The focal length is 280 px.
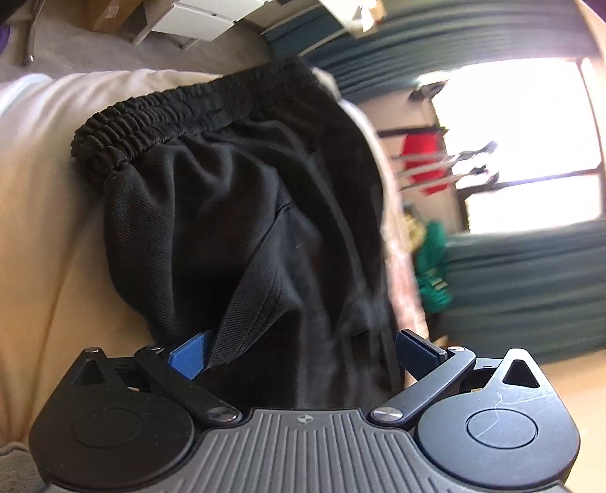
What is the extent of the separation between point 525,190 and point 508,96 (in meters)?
0.70

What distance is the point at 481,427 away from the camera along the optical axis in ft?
0.16

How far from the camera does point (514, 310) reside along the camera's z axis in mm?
1724

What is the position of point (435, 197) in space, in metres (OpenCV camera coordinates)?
(0.915, -0.467, 1.794)

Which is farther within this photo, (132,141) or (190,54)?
(190,54)

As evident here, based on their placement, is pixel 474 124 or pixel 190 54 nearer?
pixel 190 54

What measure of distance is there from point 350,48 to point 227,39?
80.8 cm

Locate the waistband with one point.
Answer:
[181, 113]

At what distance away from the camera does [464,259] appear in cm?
176.5

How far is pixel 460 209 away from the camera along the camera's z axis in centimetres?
181.3

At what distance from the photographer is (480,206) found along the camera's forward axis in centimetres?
177.4

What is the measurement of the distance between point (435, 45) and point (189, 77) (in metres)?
1.84

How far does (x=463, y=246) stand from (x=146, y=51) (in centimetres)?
212.7

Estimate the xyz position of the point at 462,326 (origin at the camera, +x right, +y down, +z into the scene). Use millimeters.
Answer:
(1264, 501, 1981)

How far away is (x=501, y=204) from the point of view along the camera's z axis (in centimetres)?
169.3

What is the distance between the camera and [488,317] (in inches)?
72.98

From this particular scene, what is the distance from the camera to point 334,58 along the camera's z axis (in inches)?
61.16

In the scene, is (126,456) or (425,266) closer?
(126,456)
